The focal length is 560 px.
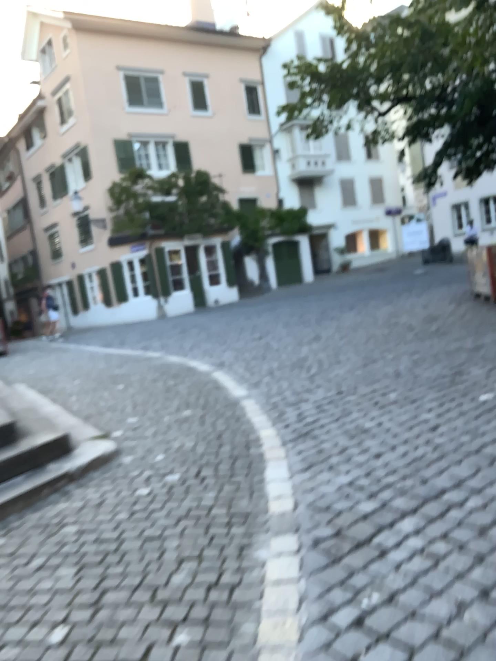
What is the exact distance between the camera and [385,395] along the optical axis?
4859 millimetres

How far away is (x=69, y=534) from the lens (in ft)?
9.51

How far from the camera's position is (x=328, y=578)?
7.37 ft

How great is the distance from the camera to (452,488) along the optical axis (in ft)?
9.42

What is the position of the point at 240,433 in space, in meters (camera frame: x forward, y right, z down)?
(4.37, -0.05, 0.87)

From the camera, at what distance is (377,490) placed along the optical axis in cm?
299

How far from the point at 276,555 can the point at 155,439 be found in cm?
211

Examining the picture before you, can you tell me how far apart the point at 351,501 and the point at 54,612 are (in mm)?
1504

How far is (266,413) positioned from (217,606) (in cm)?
276

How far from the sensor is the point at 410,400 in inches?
181

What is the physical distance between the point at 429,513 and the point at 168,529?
129 cm

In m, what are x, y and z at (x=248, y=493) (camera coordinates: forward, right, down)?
(3.21, 0.01, 0.98)

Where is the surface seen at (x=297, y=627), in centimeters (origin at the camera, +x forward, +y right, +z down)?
(197, 18, 108)

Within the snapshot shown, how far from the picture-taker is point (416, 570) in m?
2.21

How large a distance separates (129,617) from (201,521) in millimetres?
789

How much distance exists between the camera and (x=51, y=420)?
4.47 metres

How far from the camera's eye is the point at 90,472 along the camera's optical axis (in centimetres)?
379
